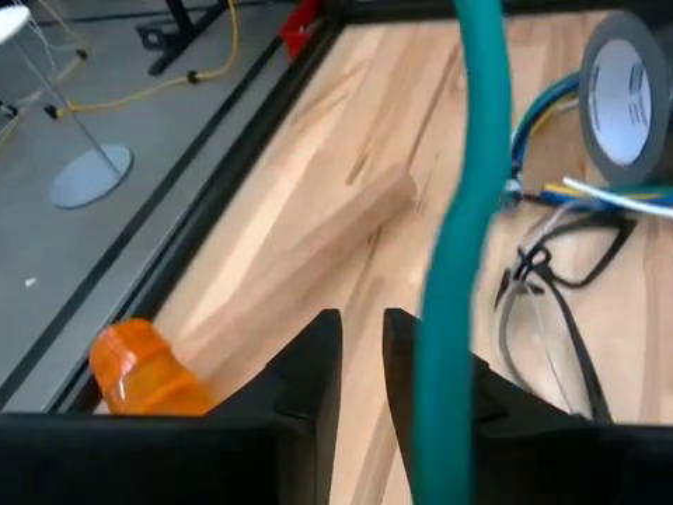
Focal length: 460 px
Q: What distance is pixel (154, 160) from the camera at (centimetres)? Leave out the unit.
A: 193.5
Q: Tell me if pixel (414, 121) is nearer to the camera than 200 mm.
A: No
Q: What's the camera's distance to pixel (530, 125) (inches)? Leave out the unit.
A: 14.0
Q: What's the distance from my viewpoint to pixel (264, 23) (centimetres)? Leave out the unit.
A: 254.6
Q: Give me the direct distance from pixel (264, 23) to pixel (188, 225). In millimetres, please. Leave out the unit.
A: 2538
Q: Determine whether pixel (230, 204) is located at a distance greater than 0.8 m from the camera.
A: No
